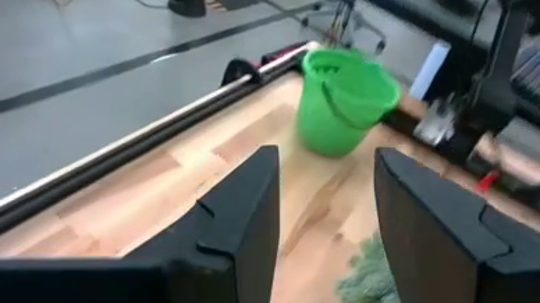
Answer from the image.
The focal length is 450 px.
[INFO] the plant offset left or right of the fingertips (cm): right: 7
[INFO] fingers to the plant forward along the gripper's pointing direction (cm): 24
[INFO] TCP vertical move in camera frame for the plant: down
